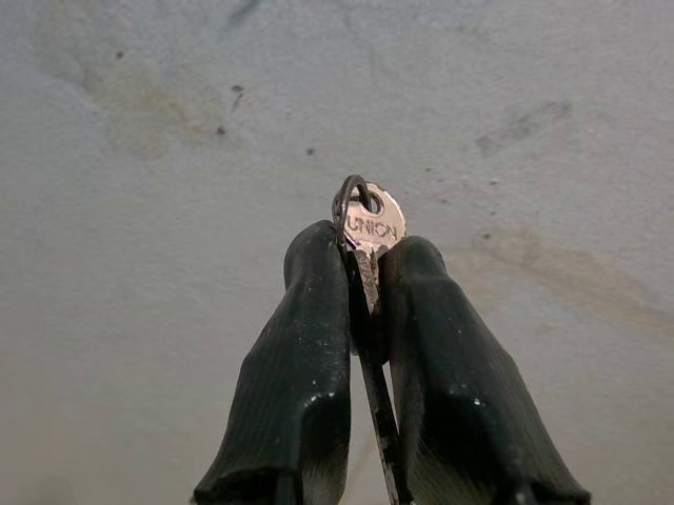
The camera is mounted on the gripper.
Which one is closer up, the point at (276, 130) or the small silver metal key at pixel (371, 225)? the small silver metal key at pixel (371, 225)
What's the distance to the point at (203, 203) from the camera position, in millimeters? Looks like 258 mm.
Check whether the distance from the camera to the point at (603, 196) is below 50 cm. Yes
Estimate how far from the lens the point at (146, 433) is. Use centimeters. Maybe 33.8 cm.
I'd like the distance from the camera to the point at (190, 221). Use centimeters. The camera is 26.4 cm from the point at (190, 221).
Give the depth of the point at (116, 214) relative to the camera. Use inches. Around 10.5 in.
